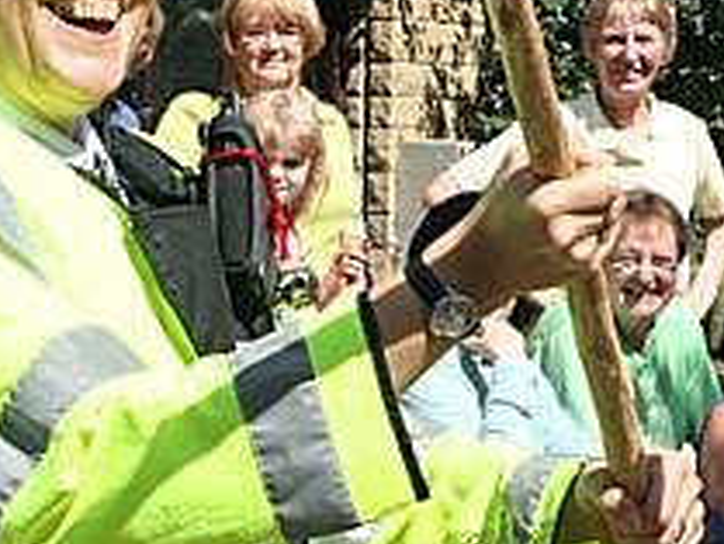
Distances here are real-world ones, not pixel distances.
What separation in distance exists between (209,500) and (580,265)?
37 cm

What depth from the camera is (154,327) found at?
3310 mm

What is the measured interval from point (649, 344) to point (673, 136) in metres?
1.75

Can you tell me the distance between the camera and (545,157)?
113 inches

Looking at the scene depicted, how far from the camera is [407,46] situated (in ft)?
38.3

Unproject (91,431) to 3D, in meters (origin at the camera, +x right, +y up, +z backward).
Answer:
(-0.23, -0.14, -2.96)

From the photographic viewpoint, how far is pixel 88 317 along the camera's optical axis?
3.18 m

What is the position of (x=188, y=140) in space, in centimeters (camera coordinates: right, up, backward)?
(-40, 30, -798)

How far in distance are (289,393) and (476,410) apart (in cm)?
447

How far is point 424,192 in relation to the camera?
982 cm

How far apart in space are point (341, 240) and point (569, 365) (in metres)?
0.63

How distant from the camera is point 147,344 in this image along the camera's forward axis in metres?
3.27

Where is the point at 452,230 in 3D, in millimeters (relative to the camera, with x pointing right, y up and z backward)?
(78, 36, -2974)

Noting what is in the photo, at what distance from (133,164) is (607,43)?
5.82 meters

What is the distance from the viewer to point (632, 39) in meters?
9.25

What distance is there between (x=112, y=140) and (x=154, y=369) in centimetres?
49

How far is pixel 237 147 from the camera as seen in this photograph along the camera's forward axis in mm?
3625

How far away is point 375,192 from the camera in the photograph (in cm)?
1163
